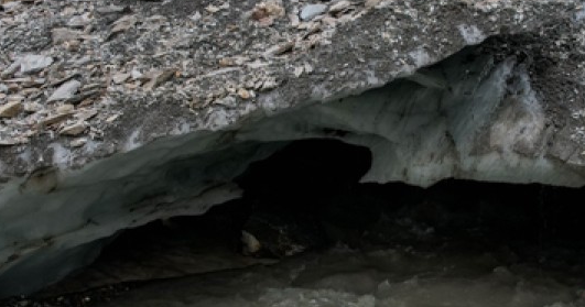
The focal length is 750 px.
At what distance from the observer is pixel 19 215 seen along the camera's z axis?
5227 millimetres

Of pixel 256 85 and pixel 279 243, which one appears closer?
pixel 256 85

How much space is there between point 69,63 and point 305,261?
2541 millimetres

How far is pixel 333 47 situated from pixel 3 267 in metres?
2.76

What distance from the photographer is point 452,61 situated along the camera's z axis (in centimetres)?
549

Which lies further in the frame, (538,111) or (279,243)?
(279,243)

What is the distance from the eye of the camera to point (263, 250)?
22.2ft

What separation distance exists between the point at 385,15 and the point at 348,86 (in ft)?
2.06

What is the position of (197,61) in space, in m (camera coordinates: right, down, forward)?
(-0.64, -0.64, 5.32)

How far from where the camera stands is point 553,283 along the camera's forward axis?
18.8ft

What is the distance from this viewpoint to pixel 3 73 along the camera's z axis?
569 cm

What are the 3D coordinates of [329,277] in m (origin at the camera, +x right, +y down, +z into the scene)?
(0.32, 1.04, 6.23)

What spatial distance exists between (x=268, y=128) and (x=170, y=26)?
1.10 meters

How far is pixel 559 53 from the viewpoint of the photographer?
5173 millimetres

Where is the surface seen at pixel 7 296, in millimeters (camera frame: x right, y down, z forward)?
(-2159, 1099, 5973)

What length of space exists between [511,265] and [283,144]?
2202 mm

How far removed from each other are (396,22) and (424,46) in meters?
0.28

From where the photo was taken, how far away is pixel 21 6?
675 cm

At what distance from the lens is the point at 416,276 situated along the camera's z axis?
6088 mm

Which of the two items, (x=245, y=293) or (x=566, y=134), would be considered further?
(x=245, y=293)

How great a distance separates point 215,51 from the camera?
5384mm
